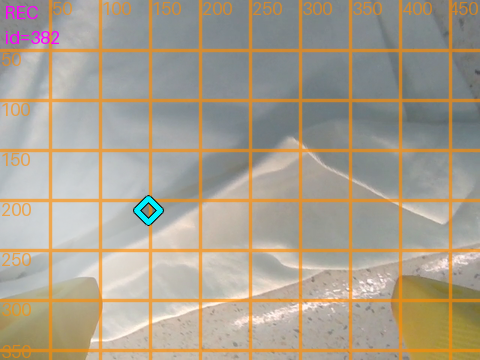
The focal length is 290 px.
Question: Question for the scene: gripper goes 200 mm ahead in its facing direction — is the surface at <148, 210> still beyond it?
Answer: No

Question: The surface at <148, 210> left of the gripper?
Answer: Yes

